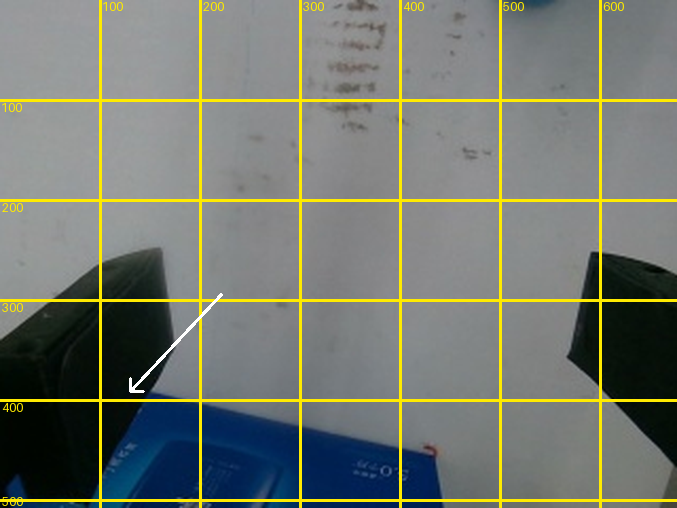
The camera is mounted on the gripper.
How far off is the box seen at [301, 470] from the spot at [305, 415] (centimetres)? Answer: 4.2 cm
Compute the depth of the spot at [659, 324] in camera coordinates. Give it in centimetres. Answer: 7.1 cm
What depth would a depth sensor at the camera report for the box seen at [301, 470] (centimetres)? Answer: 25.8 cm
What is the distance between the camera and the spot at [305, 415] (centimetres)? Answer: 29.6 cm
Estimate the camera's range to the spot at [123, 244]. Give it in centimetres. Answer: 28.9 cm
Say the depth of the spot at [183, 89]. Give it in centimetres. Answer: 27.1 cm
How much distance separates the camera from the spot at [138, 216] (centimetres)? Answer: 28.5 cm
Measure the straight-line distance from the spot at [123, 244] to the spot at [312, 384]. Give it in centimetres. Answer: 15.0 cm
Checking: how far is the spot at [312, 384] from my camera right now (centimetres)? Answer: 29.2 cm
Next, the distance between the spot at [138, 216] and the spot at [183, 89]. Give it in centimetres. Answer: 8.3 cm
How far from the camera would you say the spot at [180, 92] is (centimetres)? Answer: 27.1 cm
